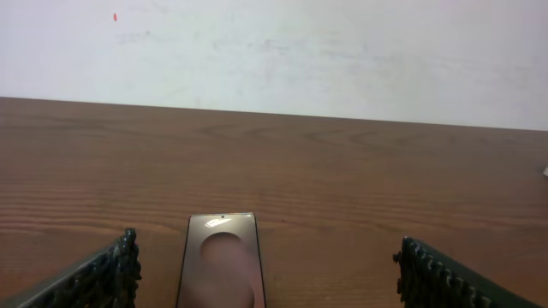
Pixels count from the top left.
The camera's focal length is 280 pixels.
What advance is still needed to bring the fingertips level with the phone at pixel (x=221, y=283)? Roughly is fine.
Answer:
11 centimetres
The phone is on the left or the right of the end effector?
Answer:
left
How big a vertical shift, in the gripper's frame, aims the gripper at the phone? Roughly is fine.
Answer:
down 15 centimetres
